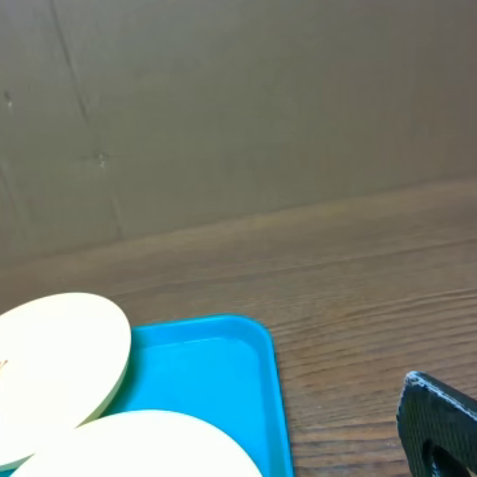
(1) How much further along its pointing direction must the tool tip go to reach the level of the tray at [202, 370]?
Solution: The tray at [202, 370] is 21.0 centimeters ahead.
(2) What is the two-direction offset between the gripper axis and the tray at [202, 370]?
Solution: You'd move 0.8 centimeters to the right and 18.1 centimeters down.
